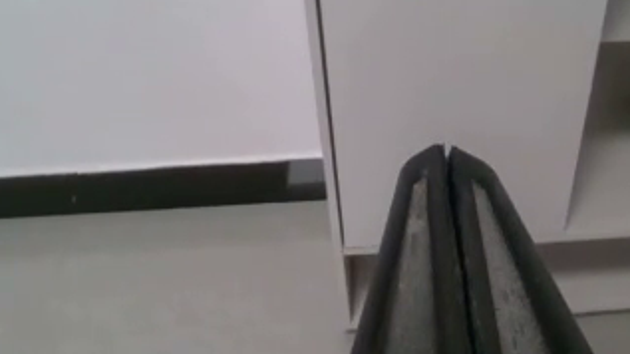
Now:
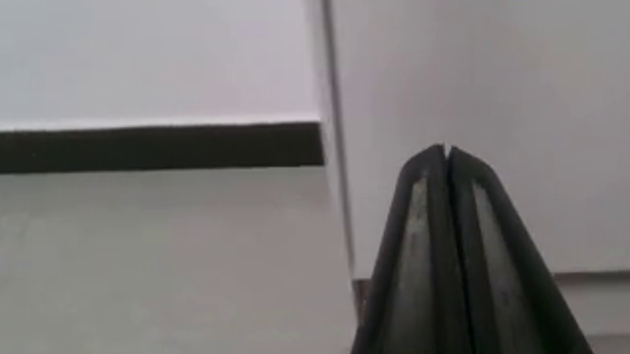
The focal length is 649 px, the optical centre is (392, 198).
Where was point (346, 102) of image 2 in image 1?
[337, 93]
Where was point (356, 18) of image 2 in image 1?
[342, 27]
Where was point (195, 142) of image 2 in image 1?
[212, 179]
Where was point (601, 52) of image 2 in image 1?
[513, 50]
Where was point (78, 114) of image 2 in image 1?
[116, 157]
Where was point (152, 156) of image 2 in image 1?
[175, 192]
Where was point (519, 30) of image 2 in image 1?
[454, 34]
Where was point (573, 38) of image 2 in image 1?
[491, 39]
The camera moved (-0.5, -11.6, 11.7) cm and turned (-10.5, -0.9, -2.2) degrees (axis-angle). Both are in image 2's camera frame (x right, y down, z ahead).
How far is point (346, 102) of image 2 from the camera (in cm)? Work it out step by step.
Match in image 1: (337, 93)
Lens distortion: small
Corrected for the turn = (337, 93) rotated by (10.5, 0.9, 2.2) degrees = (351, -36)
Parallax in y = -36 - 102 = -138 px
Pixels from centre = -36 - 198 = -234 px
Depth = (focal length · move down - pixels from centre · move ahead) / parallax = (649 · (-11.6) - (-234) · 11.7) / (-138) = (-7528.4 - (-2737.8)) / (-138) = -4790.6 / (-138) = 34.7 cm
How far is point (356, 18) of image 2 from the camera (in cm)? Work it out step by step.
Match in image 1: (342, 27)
Lens distortion: small
Corrected for the turn = (342, 27) rotated by (10.5, 0.9, 2.2) degrees = (359, -110)
Parallax in y = -110 - 18 = -128 px
Pixels from centre = -110 - 198 = -308 px
Depth = (focal length · move down - pixels from centre · move ahead) / parallax = (649 · (-11.6) - (-308) · 11.7) / (-128) = (-7528.4 - (-3603.6)) / (-128) = -3924.8 / (-128) = 30.7 cm
